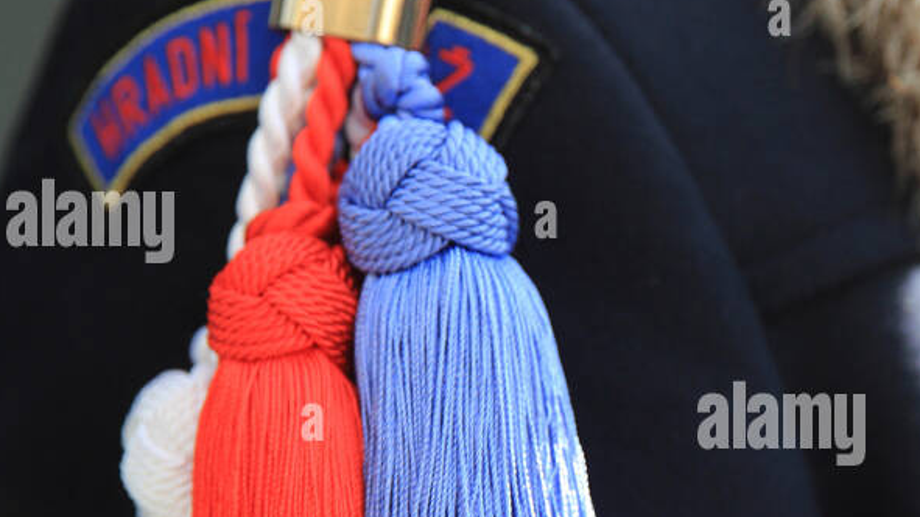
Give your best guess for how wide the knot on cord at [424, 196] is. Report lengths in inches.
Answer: Approximately 1.1in.
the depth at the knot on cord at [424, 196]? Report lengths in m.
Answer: Approximately 0.397m.
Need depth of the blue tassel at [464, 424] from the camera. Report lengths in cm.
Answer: Approximately 39.7cm.
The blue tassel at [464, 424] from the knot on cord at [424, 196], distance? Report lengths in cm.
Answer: Approximately 3.7cm.
